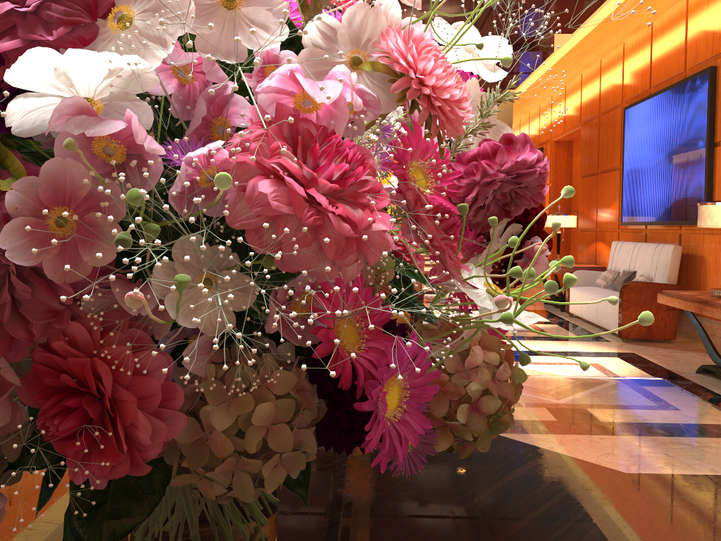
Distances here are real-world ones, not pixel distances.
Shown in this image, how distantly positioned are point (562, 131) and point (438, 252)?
10.7 meters

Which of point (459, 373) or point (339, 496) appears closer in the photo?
point (459, 373)

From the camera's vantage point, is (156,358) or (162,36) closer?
(162,36)

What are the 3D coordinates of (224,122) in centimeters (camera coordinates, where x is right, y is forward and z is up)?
(-9, 42, 8)

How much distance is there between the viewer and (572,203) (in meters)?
11.0

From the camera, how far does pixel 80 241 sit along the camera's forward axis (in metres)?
0.33

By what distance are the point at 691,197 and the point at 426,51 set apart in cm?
645

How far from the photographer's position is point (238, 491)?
40cm

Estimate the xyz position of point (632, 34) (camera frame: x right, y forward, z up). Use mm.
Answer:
(3342, 7662, 2586)

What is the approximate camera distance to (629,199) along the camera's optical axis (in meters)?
7.50

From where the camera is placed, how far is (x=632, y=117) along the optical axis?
24.4 feet

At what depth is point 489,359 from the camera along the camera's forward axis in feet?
1.65

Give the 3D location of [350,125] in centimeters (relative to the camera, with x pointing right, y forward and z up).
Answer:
(-1, 40, 8)

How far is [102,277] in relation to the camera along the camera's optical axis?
36cm

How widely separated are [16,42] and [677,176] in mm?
6887

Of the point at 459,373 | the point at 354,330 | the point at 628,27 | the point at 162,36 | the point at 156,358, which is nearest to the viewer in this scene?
the point at 162,36

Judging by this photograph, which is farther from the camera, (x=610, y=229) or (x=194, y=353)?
(x=610, y=229)

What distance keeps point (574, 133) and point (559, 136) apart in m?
0.48

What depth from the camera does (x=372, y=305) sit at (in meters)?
0.46

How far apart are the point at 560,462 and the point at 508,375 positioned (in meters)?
0.43

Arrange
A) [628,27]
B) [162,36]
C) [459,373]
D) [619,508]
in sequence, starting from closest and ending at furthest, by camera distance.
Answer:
[162,36] → [459,373] → [619,508] → [628,27]

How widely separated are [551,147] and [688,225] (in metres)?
5.24

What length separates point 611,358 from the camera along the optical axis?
518 cm
